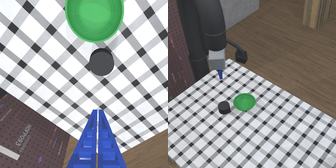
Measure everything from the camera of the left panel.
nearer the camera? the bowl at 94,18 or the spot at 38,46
bowl at 94,18
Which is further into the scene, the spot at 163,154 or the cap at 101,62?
spot at 163,154
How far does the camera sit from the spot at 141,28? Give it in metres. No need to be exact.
0.23
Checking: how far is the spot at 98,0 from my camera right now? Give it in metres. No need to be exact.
0.22
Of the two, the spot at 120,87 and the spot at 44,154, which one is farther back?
spot at 44,154
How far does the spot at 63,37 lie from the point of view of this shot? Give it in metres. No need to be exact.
0.26
